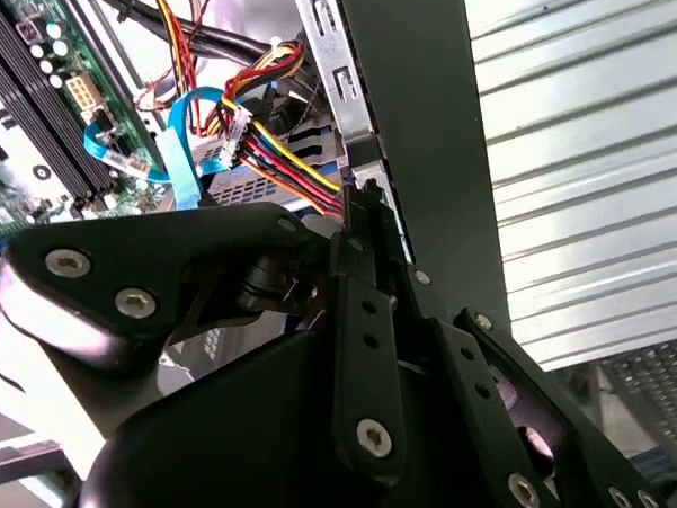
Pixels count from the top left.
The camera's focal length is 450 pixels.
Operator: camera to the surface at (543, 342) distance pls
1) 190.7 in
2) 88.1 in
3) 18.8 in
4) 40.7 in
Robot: 3)
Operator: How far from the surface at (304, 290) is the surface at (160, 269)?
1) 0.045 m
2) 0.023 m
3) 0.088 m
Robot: 1)
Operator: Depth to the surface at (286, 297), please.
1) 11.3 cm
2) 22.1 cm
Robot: 1)
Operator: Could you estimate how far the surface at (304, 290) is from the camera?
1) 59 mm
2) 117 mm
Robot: 2)
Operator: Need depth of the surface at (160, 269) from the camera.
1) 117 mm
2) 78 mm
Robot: 2)
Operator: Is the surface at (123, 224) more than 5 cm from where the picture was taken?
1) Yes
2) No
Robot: 1)
